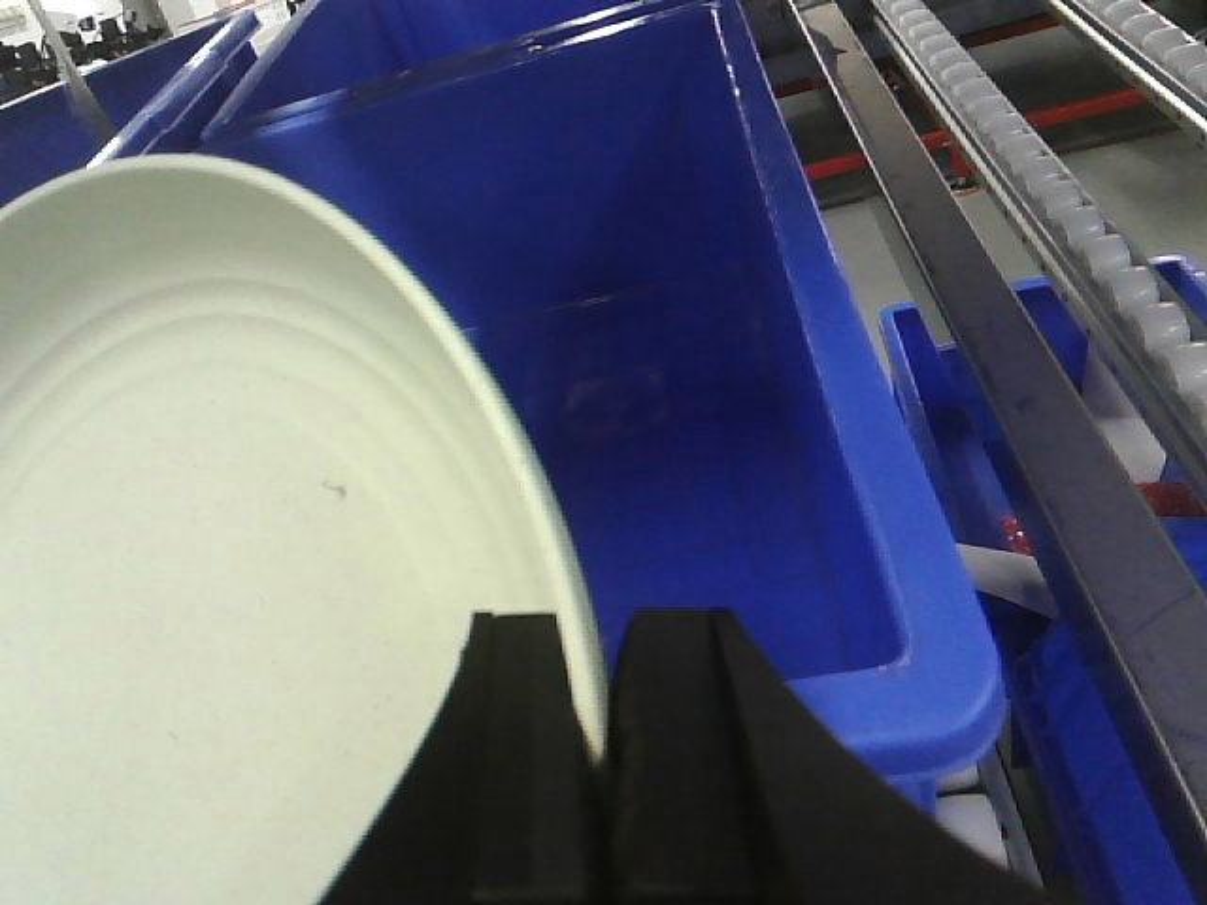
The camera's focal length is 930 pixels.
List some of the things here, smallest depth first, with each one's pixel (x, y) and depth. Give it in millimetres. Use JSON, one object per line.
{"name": "metal roller track", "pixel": [1136, 609], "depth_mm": 348}
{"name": "metal roller track", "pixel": [1141, 329], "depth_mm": 500}
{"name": "blue plastic bin", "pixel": [617, 212], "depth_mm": 605}
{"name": "blue plastic bin", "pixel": [185, 78], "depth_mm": 639}
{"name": "metal roller track", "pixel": [1153, 53], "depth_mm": 729}

